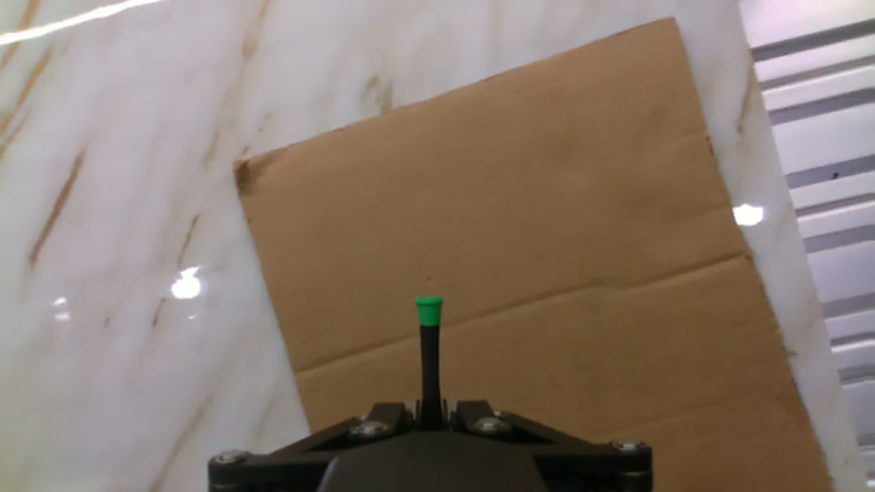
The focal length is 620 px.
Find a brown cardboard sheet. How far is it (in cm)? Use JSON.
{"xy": [521, 198], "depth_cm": 37.8}
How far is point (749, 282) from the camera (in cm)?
36.4
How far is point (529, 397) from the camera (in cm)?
37.7
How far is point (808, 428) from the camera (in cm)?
36.0
